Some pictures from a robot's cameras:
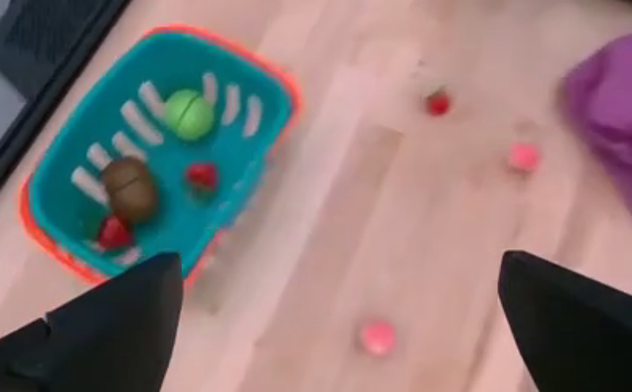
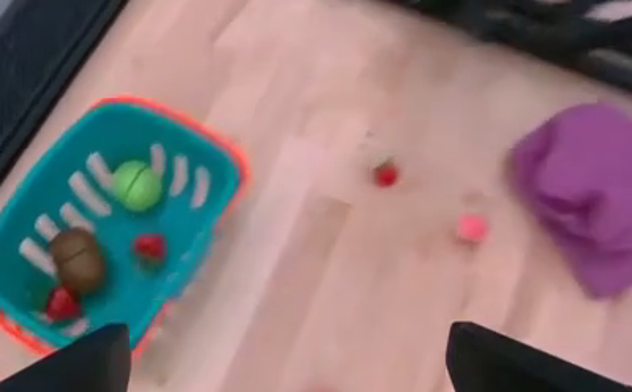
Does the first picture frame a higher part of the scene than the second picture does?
no
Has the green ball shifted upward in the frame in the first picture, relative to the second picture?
yes
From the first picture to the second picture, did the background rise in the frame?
no
